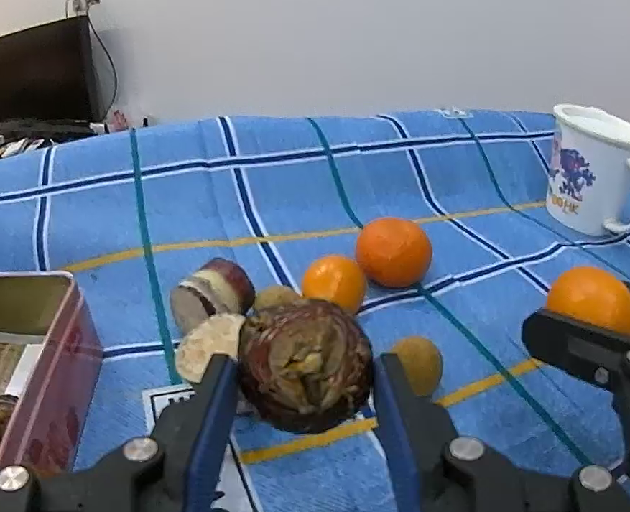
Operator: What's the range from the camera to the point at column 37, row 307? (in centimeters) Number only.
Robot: 20.2
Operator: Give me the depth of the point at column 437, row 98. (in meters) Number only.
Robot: 1.206
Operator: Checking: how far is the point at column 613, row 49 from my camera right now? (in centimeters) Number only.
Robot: 93.0
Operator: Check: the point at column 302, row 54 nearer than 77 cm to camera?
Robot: no
